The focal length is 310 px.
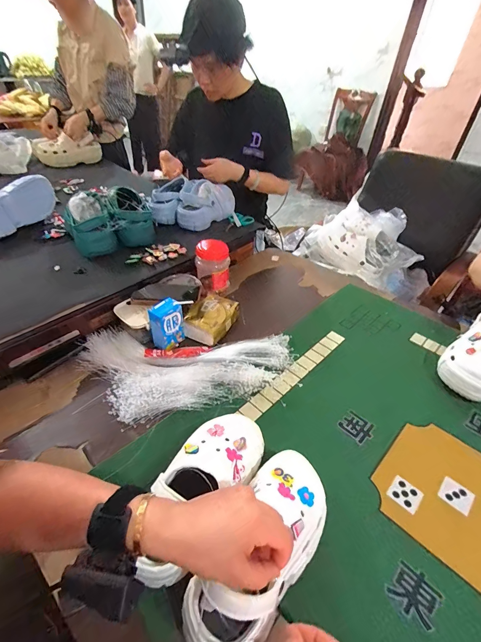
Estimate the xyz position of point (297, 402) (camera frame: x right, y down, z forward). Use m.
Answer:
(0.114, 0.163, 0.618)

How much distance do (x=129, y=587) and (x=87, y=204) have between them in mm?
857

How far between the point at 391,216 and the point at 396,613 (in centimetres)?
116.2

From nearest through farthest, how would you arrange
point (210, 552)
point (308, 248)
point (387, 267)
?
point (210, 552) < point (387, 267) < point (308, 248)

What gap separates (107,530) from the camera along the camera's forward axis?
0.901 ft

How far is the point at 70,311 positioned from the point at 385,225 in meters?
1.123

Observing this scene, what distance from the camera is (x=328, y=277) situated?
3.437ft

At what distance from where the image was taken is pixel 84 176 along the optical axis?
1.435m

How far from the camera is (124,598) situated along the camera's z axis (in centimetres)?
25.6

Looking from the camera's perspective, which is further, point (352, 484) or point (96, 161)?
point (96, 161)

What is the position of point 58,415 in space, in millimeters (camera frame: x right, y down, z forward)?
(-348, 180, 574)

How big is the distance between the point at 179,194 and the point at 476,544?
3.375ft

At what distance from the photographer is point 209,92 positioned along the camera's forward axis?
98.5 centimetres

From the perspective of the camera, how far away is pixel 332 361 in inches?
28.10

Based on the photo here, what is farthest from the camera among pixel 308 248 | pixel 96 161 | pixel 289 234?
pixel 289 234

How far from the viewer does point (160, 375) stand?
634 millimetres

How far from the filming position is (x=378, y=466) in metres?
0.531

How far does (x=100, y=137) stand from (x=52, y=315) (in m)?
1.233

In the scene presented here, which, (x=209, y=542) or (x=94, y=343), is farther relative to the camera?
(x=94, y=343)

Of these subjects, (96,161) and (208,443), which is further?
(96,161)

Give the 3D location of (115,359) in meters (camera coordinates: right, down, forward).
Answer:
(-0.277, 0.087, 0.676)

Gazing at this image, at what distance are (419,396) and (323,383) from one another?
194mm

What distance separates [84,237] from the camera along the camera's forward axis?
0.800 m
